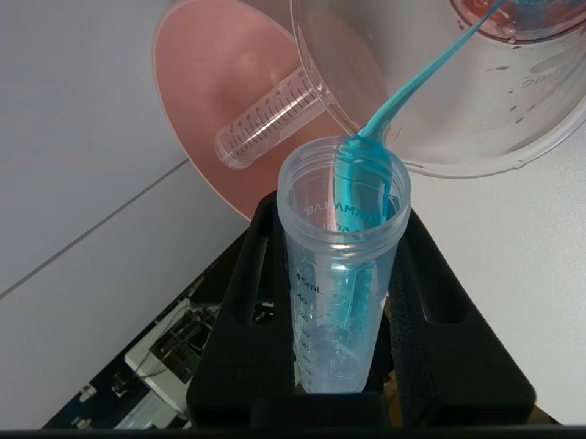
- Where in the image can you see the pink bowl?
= (208, 91)
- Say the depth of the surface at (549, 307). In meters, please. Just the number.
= 0.262
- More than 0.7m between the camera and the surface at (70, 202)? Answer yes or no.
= no
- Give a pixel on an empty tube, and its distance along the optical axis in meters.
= (269, 119), 0.236m
